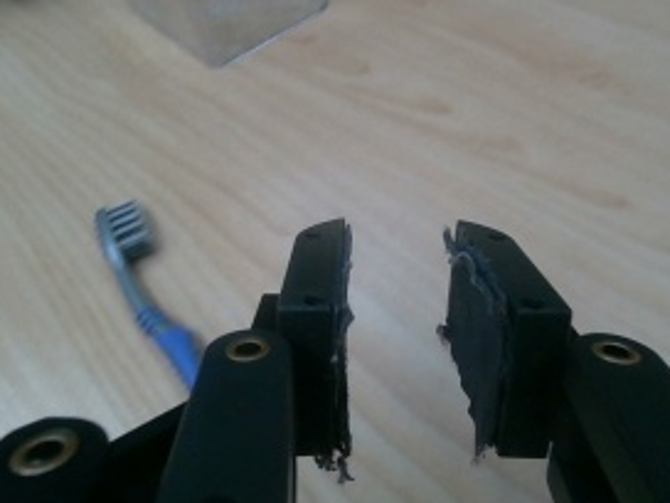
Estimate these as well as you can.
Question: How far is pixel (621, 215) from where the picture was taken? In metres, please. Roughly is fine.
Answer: ~0.19 m

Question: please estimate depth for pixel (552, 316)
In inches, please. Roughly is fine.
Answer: ~3 in

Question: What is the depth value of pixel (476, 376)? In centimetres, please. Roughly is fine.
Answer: ~9 cm

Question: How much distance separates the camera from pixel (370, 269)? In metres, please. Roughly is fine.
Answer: ~0.19 m

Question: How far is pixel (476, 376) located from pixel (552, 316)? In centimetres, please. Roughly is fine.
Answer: ~2 cm

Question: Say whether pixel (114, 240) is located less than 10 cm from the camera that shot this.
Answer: no

